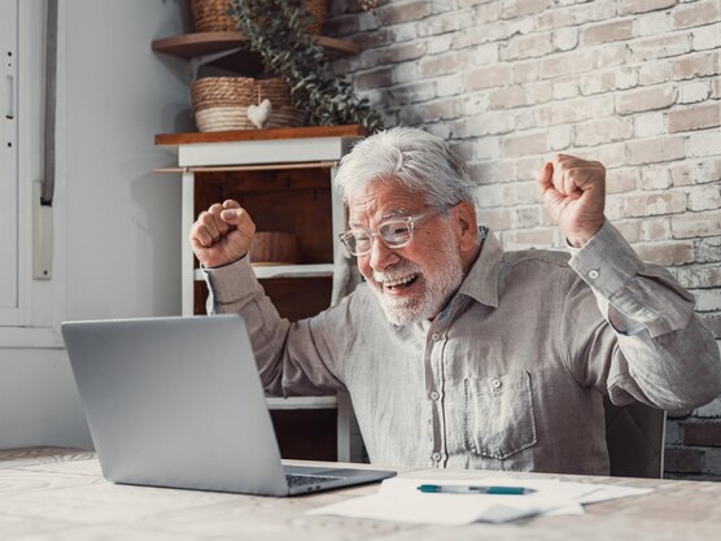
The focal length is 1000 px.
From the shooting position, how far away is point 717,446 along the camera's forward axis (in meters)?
2.62

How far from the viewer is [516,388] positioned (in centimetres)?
219

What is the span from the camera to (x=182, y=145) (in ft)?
9.87

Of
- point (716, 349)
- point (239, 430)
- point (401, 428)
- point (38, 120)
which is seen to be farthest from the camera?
point (38, 120)

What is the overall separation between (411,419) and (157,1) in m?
1.74

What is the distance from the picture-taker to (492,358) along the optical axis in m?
2.22

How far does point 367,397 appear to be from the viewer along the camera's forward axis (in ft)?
7.95

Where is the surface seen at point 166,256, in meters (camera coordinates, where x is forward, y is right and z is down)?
(3.21, -0.62, -0.05)

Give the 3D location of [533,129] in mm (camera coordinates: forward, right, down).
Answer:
(2925, 505, -412)

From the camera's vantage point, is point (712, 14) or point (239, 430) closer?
point (239, 430)

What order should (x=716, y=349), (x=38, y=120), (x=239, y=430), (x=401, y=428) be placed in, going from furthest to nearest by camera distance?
(x=38, y=120)
(x=401, y=428)
(x=716, y=349)
(x=239, y=430)

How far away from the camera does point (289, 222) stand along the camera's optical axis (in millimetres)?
3221

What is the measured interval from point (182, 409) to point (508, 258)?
112cm

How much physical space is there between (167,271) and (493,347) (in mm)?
1354

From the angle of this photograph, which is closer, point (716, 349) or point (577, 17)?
point (716, 349)

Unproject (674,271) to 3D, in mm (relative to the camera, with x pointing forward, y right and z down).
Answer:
(2671, 835, 3)

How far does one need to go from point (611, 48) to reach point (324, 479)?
174 cm

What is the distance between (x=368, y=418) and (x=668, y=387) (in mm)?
763

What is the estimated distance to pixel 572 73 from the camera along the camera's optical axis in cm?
287

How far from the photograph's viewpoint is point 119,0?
313cm

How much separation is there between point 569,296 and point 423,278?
327mm

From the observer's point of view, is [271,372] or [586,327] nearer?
[586,327]

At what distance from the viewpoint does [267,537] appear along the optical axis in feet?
3.66
